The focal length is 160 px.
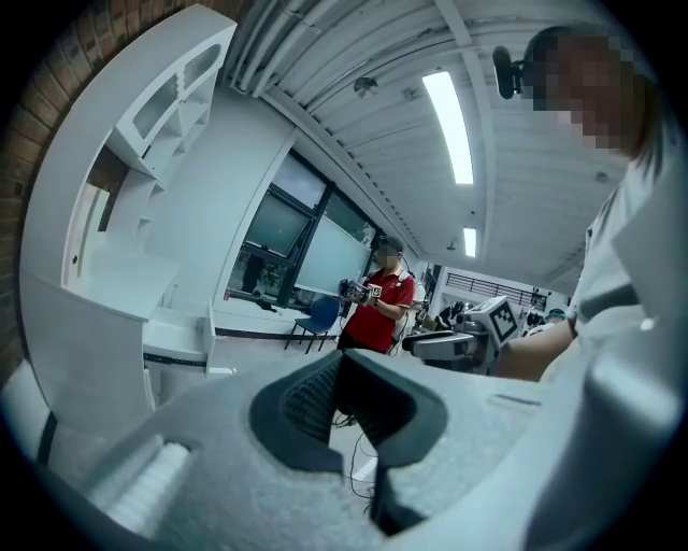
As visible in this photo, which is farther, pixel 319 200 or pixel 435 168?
pixel 319 200

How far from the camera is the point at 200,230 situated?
123.1cm

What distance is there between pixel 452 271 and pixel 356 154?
4.17 metres

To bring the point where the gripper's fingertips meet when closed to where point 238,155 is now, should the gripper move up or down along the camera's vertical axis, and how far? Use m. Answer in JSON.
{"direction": "up", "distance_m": 1.276}

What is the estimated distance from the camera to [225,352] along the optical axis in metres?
1.38

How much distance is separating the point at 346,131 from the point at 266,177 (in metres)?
1.18

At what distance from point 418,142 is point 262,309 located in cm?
283.3

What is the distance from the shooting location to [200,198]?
45.03 inches

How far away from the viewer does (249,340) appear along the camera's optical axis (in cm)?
182.4

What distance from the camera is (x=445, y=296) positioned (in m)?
4.23

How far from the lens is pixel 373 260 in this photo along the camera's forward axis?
3760 millimetres

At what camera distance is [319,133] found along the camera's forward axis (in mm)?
1708

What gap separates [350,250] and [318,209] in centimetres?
107.0

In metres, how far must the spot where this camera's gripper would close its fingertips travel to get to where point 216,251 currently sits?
1.86

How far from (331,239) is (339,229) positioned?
241 mm

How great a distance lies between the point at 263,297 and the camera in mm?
2189

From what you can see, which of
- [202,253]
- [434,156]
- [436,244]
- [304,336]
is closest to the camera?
[202,253]

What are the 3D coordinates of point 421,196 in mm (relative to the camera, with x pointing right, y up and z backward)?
(1312, 1321, -2415)

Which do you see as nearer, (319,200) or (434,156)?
(434,156)

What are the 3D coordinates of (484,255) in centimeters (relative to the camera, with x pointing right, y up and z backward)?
(314.2, 43.5, -295.4)

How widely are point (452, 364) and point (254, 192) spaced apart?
2.02 metres

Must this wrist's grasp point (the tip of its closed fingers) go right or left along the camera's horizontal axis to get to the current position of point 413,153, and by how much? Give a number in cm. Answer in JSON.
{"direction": "right", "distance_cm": 86.7}

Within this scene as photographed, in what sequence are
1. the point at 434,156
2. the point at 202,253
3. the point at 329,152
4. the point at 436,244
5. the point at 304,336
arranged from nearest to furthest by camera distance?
the point at 202,253, the point at 434,156, the point at 329,152, the point at 304,336, the point at 436,244

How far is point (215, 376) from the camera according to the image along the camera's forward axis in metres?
1.03

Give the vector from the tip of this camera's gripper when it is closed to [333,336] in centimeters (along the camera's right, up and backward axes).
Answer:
(-19.6, -111.3, -285.7)

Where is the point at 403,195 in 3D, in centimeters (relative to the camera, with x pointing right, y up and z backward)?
(105.2, 140.1, -258.8)

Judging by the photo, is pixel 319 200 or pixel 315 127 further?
pixel 319 200
